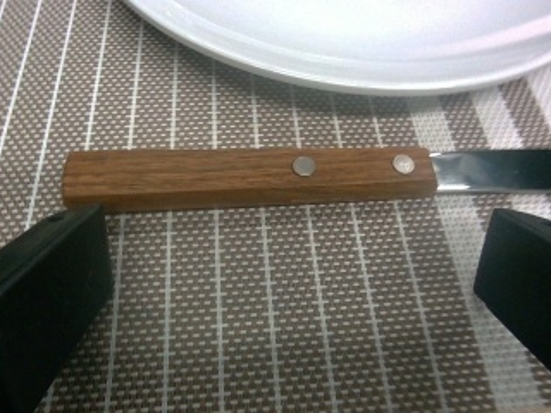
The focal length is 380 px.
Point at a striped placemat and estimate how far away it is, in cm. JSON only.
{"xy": [238, 327], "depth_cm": 9.2}
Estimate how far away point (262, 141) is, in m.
0.115
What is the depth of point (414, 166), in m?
0.101
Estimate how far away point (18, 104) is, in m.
0.118
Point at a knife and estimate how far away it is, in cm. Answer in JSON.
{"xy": [252, 178], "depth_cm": 9.7}
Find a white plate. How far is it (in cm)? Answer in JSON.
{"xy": [374, 52], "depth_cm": 12.3}
